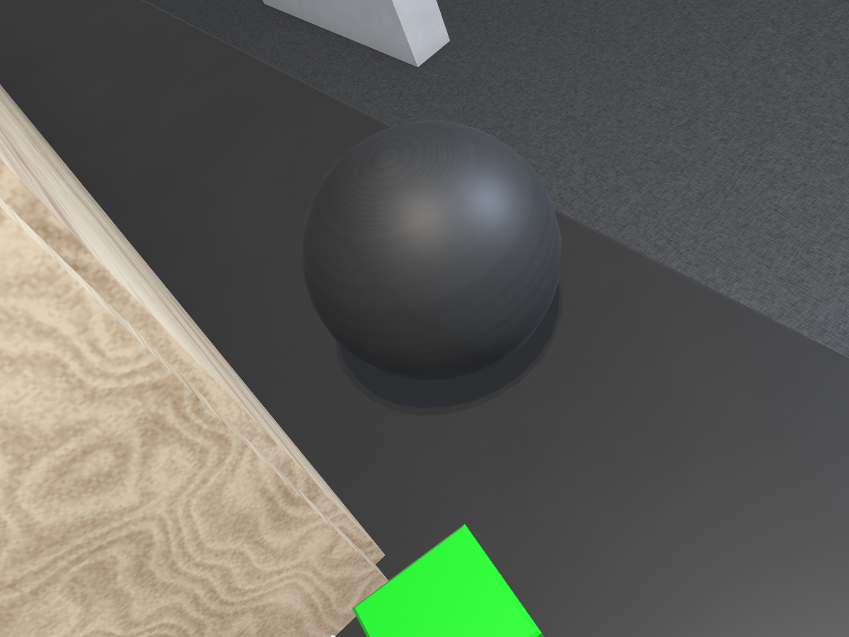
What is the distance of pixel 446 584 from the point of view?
15.5 centimetres

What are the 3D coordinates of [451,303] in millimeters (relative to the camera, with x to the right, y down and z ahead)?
(6, -4, 184)

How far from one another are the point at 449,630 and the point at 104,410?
0.077m

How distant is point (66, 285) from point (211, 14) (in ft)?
7.781

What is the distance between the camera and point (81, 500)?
0.127m

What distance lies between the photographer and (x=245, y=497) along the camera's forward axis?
0.495ft

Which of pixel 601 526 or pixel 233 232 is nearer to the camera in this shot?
pixel 601 526

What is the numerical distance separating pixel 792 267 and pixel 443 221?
1073 mm

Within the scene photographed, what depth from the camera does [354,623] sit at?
7.77 inches

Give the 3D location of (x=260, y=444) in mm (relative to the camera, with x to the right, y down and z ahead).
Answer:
(-33, 25, 156)

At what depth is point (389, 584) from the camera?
15.9 centimetres

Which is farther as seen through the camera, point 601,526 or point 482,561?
point 601,526

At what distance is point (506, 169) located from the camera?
19.2 centimetres

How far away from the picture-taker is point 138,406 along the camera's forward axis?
0.408 feet

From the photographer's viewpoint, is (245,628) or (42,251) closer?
(42,251)

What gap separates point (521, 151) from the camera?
145.4 centimetres

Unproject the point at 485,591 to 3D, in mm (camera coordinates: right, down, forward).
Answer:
(12, 53, 151)

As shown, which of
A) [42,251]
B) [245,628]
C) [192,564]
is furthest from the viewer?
[245,628]

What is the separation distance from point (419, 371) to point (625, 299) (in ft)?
0.232

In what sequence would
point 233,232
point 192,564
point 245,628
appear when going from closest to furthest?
point 192,564, point 245,628, point 233,232

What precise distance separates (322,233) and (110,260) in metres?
0.063

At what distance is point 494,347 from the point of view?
197 mm

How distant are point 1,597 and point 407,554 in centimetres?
10.2
